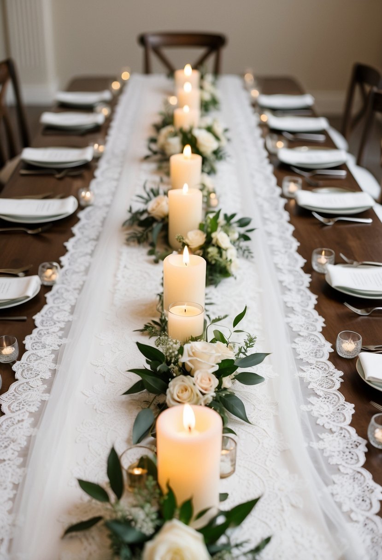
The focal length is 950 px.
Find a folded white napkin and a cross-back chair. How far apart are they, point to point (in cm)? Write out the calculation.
Folded white napkin: at (334, 200), depth ≈ 247.2 cm
Cross-back chair: at (181, 41), depth ≈ 419.8 cm
Gap across the image ≈ 94.6 cm
Depth gap = 419.8 − 247.2 = 172.6 cm
Distance = √(gap across the image² + depth gap²) = √(94.6² + 172.6²) = 196.8 cm
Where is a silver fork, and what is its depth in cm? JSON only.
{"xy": [340, 217], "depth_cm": 239.9}
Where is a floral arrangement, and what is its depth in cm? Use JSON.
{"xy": [195, 375], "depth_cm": 159.3}
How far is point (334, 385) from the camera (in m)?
1.742
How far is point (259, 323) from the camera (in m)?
1.924
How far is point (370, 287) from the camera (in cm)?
200.7
